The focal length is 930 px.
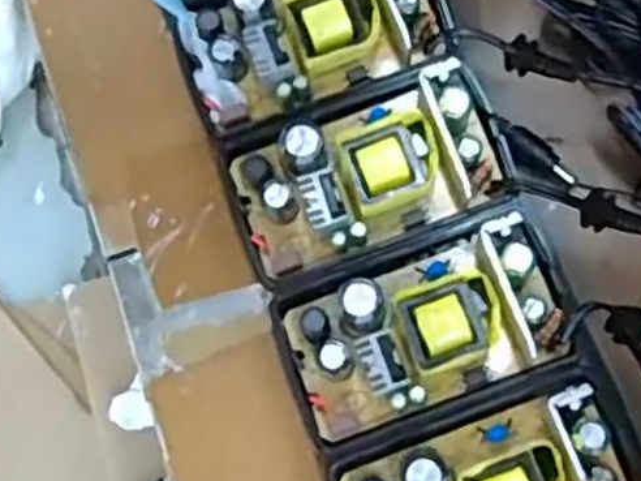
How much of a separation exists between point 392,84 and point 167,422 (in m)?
0.121

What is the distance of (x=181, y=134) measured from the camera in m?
0.300

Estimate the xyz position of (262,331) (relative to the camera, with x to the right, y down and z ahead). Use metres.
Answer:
(-0.017, 0.027, 0.284)

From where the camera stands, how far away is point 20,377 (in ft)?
1.079

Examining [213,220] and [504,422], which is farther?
[213,220]

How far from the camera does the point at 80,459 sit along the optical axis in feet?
1.057

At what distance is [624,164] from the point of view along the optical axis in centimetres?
33.4

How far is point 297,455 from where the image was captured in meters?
0.282

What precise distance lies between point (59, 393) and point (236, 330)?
0.082 metres

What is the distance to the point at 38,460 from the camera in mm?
325

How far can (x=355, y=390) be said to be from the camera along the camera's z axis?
0.270 meters

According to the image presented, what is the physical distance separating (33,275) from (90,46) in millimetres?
93

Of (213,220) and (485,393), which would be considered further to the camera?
(213,220)

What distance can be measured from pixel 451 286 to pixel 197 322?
78 millimetres

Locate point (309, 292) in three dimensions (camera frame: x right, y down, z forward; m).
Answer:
(-0.003, 0.015, 0.275)

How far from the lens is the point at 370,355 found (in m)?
0.253

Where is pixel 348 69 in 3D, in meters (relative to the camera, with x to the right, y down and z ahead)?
(0.009, -0.053, 0.285)

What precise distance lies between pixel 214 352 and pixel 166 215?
45 millimetres

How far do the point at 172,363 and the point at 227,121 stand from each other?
0.074 meters

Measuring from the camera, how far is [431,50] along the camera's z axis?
284 millimetres
